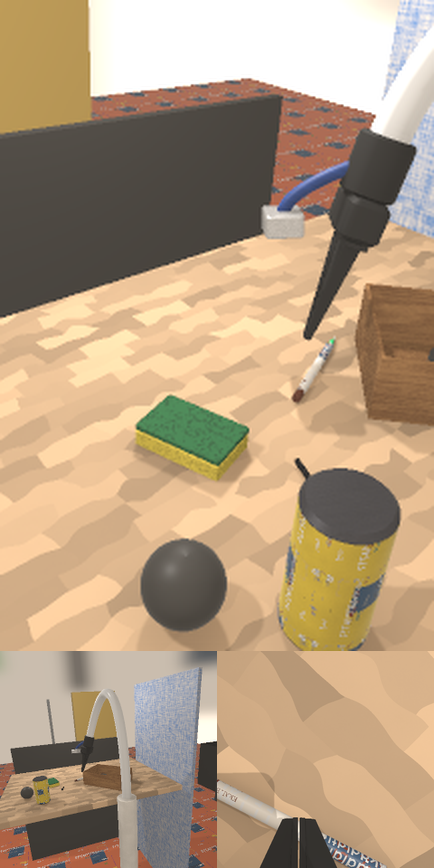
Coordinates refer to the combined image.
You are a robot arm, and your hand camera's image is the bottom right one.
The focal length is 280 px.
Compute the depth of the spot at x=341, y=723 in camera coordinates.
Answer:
about 15.2 cm
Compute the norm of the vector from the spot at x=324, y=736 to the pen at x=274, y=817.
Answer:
about 5.2 cm
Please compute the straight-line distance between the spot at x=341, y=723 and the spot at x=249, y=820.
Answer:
about 7.8 cm
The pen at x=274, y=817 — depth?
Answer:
about 14.9 cm
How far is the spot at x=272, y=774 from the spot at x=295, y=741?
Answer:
about 2.3 cm
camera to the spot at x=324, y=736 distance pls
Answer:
about 15.3 cm
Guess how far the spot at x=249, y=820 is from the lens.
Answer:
about 16.0 cm
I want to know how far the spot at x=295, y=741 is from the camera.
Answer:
about 15.4 cm
